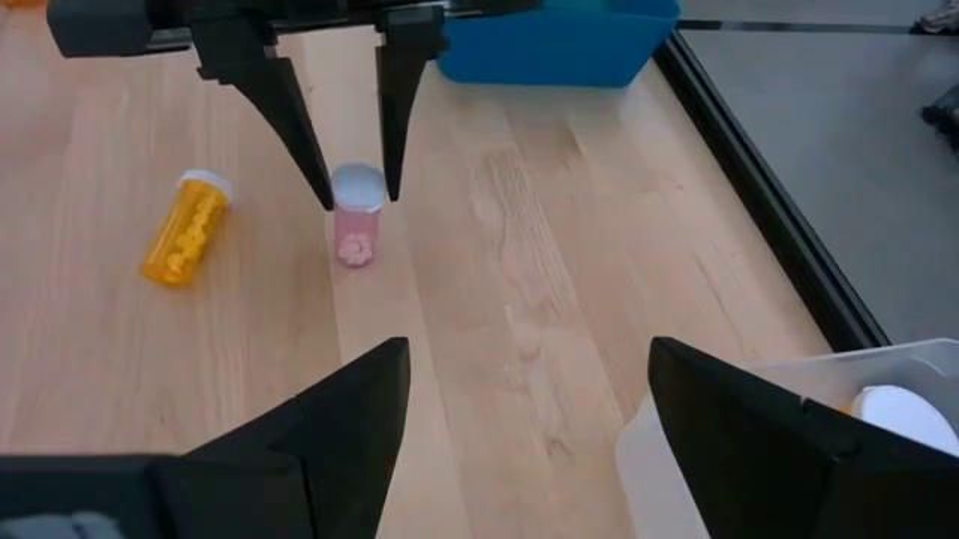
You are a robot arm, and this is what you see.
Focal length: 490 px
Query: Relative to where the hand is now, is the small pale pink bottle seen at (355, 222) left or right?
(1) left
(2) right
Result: 1
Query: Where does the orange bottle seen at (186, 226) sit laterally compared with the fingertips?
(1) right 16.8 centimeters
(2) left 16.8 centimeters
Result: 2
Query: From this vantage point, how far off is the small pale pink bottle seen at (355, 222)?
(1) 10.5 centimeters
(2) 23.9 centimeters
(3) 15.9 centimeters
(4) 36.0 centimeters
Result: 2
